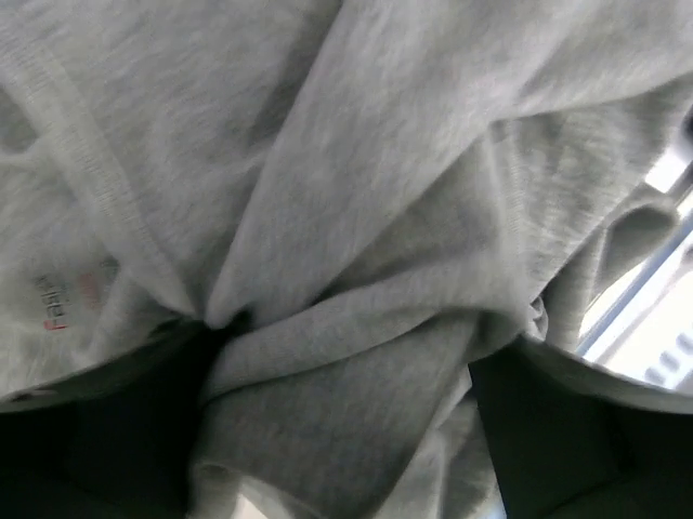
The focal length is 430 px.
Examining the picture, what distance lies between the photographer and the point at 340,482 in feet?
0.34

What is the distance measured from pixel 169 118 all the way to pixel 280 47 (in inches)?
1.48

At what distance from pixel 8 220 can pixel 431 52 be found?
0.13 m

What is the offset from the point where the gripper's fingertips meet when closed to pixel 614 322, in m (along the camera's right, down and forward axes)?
(0.117, 0.007, 0.033)

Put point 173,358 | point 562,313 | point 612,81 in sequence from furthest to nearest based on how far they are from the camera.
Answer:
point 562,313 > point 612,81 > point 173,358

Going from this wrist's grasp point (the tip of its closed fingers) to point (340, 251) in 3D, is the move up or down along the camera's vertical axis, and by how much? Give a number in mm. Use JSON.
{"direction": "up", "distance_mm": 21}

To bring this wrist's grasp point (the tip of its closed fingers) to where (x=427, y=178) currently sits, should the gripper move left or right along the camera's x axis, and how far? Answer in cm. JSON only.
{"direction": "right", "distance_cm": 2.1}

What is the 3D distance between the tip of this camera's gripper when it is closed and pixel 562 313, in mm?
83

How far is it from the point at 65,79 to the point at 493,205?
0.398ft

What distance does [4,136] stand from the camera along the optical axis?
0.12m

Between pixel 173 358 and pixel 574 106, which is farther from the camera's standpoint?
pixel 574 106

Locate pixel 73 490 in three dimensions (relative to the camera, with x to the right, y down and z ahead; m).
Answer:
(-0.044, 0.036, 0.067)

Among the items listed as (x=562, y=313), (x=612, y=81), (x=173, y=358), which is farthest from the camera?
(x=562, y=313)

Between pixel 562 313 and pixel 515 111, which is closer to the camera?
pixel 515 111

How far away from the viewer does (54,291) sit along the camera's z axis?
0.14 metres

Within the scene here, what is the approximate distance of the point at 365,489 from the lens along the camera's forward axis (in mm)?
104

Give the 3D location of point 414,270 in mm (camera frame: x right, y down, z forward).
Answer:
(16, 1, 108)

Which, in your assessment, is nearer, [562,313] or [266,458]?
[266,458]

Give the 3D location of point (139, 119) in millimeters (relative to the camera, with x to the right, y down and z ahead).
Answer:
(-60, -42, 120)

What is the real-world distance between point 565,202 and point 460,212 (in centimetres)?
4.4

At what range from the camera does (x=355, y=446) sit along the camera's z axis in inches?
4.11

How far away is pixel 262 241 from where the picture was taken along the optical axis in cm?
11.0

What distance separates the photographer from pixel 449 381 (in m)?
0.11

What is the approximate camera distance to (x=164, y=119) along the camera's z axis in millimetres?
121

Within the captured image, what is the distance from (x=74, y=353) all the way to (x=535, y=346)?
0.467 feet

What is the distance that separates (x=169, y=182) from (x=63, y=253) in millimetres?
43

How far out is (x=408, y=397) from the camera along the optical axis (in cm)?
10.6
